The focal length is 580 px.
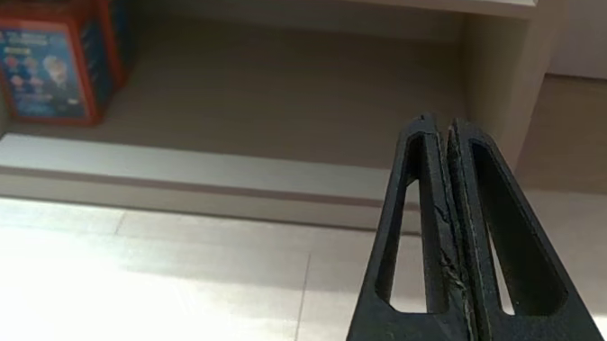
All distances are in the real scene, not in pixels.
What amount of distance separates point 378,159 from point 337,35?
0.399 metres

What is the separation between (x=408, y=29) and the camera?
4.032 feet

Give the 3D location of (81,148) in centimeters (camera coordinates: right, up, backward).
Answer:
(-34.8, 3.7, -99.9)

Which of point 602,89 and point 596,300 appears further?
point 602,89

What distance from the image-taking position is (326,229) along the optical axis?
38.01 inches

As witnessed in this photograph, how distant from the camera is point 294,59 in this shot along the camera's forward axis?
118.5 centimetres

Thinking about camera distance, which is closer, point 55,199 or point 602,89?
point 55,199

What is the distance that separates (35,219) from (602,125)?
107.4cm

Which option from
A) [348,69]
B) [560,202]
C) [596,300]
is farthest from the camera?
[348,69]

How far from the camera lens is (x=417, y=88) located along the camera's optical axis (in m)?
1.116

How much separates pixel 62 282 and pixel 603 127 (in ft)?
3.395

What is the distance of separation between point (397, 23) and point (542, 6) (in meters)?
0.587

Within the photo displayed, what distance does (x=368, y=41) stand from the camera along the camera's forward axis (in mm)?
1240

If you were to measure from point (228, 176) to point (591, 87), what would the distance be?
2.792ft

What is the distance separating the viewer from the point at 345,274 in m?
0.898

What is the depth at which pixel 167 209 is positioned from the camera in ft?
3.242

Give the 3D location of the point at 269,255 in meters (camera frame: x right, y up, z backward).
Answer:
(-0.048, -0.132, -0.928)

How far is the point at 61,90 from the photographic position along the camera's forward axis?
988 mm

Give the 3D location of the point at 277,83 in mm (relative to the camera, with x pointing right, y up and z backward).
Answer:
(-44, 167, -1129)

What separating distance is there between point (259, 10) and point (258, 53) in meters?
0.121

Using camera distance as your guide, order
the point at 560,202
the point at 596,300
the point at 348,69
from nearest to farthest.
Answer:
the point at 596,300
the point at 560,202
the point at 348,69

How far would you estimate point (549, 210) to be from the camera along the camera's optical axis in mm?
982
